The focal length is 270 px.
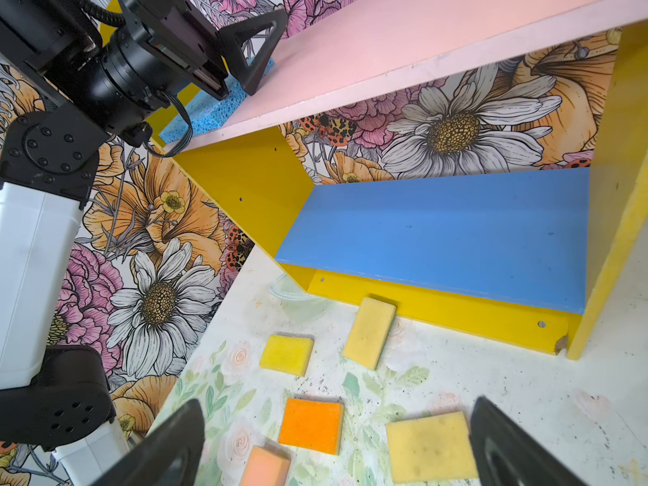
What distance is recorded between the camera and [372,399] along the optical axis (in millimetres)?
452

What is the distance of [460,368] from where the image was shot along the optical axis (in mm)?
413

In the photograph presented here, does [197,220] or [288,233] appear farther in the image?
[197,220]

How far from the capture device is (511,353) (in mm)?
391

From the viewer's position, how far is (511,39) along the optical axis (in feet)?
0.456

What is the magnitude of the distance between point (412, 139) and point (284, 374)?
548 mm

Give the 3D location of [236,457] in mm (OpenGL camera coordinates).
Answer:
(-167, -387, -513)

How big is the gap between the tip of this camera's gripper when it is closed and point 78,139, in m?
0.303

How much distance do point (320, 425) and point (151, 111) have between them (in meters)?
0.475

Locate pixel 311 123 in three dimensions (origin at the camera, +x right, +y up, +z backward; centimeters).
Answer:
(-2.9, 27.4, -68.8)

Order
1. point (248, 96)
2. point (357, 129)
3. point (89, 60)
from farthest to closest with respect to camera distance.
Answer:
point (357, 129)
point (248, 96)
point (89, 60)

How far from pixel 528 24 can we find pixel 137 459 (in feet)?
0.715

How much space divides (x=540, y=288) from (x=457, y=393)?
0.652ft

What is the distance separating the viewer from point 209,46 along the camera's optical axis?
289 millimetres

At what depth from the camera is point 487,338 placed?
41.7cm

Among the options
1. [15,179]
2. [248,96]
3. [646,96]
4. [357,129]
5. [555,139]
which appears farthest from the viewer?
[357,129]

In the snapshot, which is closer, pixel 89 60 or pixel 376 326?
pixel 89 60

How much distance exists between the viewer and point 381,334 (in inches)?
19.01

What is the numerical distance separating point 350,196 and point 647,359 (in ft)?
1.600

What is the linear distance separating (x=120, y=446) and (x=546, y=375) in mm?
558

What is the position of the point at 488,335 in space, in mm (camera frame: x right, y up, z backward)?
(261, -137, -411)

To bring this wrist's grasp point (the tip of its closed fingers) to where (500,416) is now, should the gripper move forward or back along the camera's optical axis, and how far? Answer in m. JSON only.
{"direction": "back", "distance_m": 0.018}

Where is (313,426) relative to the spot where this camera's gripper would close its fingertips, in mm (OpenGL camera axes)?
(-20, -239, -363)

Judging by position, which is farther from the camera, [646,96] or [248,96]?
[248,96]

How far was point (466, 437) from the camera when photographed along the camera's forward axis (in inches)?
13.59

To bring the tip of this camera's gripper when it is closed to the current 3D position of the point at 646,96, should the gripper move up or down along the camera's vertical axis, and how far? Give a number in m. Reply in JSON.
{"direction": "up", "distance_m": 0.138}

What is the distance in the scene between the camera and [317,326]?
0.597 meters
